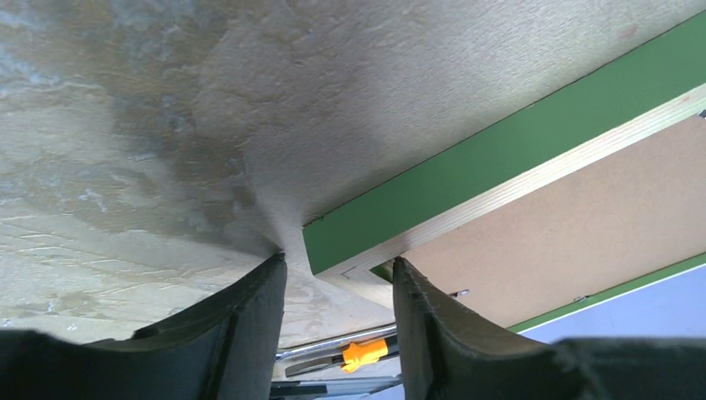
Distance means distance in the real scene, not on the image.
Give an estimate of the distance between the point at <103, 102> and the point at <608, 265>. 32.9 cm.
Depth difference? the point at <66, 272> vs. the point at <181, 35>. 5.1 cm.
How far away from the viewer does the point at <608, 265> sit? 27.8 cm.
